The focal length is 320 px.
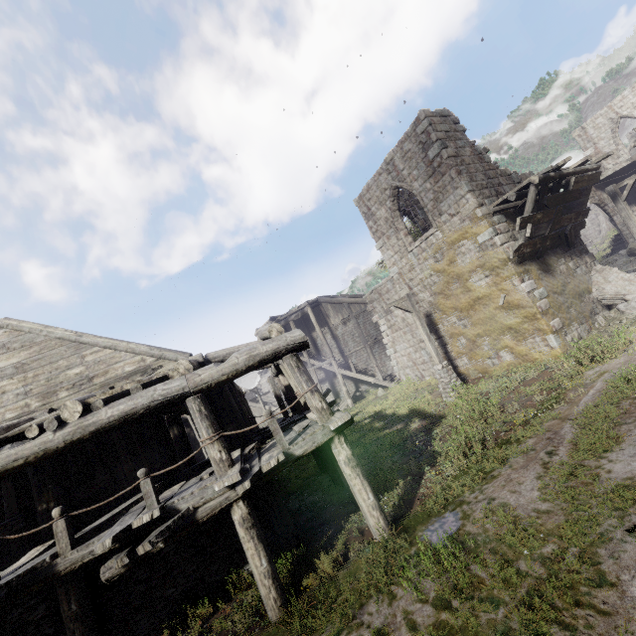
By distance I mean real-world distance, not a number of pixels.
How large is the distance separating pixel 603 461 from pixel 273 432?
243 inches

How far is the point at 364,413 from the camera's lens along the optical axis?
843 inches

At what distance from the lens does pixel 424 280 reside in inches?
628

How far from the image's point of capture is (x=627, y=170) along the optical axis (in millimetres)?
24703

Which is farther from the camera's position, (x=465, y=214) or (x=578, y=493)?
(x=465, y=214)

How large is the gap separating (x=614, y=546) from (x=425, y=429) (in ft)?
29.5

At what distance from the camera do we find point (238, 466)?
657cm

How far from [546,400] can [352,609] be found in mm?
7723

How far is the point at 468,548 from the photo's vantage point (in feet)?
17.0

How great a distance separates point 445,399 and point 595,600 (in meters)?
10.2

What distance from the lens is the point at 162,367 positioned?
888cm

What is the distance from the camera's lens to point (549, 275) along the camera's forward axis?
1291 centimetres

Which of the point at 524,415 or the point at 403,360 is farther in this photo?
the point at 403,360

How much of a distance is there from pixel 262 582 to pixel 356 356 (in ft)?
76.9

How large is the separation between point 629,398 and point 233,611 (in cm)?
983

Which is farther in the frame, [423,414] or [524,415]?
[423,414]

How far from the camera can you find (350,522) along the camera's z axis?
8109 mm

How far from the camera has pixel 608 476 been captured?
17.1 ft

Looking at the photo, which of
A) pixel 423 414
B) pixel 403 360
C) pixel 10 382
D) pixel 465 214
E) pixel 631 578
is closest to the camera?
pixel 631 578

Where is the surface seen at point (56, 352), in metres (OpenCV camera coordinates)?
(-7.40, 0.97, 8.98)

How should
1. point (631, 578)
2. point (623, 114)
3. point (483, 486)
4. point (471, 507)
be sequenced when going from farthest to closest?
point (623, 114)
point (483, 486)
point (471, 507)
point (631, 578)

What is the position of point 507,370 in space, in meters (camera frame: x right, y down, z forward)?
(7.75, 2.14, 13.02)

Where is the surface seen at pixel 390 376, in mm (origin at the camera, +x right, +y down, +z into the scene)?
(6213, 5013, 27422)
